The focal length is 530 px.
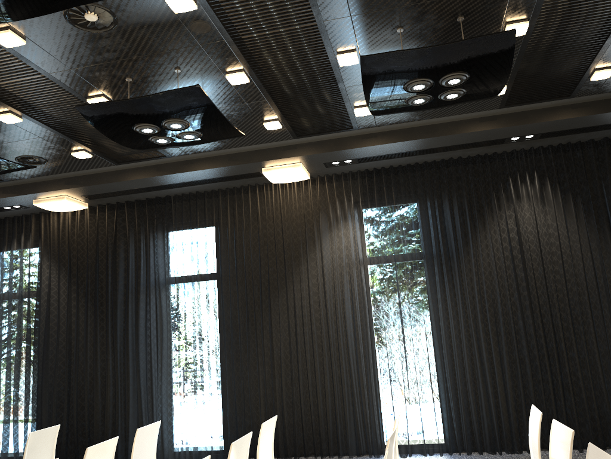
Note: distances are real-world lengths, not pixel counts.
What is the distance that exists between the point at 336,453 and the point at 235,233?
9.81ft

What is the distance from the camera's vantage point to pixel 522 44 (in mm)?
4343

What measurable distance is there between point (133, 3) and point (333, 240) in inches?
153

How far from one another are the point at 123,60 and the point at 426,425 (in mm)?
4922

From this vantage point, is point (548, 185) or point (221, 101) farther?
point (548, 185)

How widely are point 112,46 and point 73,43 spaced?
272mm

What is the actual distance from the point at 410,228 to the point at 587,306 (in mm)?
2151

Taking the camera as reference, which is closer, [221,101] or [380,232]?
[221,101]

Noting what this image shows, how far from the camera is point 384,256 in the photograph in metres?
6.52

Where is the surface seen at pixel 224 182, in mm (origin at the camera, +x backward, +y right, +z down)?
(-7016, -1072, -621)

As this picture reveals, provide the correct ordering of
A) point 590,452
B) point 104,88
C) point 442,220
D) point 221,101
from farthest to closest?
point 442,220
point 221,101
point 104,88
point 590,452

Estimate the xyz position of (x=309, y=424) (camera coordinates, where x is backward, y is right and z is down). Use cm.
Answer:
(-647, 5, 238)

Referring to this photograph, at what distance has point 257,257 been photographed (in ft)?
22.8

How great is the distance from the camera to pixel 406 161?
6670mm

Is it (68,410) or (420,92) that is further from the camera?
(68,410)

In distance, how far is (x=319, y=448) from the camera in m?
6.40

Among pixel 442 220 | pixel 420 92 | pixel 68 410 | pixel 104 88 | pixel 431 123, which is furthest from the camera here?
pixel 68 410

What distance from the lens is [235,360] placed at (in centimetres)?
670

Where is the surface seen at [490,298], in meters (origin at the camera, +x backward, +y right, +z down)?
(-6.14, 2.15, 0.80)

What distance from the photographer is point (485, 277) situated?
620 cm

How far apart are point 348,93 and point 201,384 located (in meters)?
4.01

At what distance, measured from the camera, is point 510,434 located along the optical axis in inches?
230

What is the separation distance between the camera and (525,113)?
5728mm
